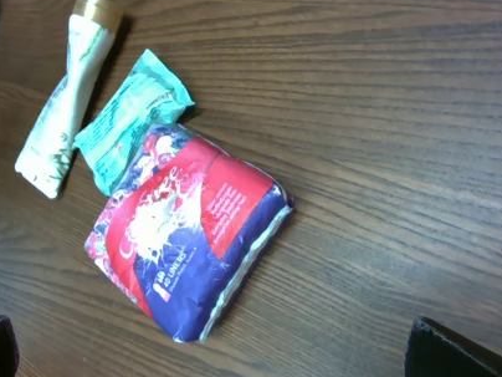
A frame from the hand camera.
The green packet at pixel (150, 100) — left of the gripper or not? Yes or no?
Yes
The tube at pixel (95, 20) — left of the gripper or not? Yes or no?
Yes
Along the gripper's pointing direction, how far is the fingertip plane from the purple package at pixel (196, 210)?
18.1 centimeters.
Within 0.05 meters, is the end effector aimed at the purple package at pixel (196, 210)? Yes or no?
No
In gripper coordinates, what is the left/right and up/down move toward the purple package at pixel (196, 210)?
It's 1.0 centimeters left and 5.9 centimeters down in the gripper's frame.
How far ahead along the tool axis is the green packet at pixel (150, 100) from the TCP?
Looks like 28.5 centimeters.
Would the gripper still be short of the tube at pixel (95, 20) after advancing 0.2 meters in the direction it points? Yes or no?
Yes
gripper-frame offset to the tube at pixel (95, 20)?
The fingertips will meet the tube at pixel (95, 20) after a gripper-frame move of 11.6 centimeters left, 6.0 centimeters up and 36.2 centimeters forward.
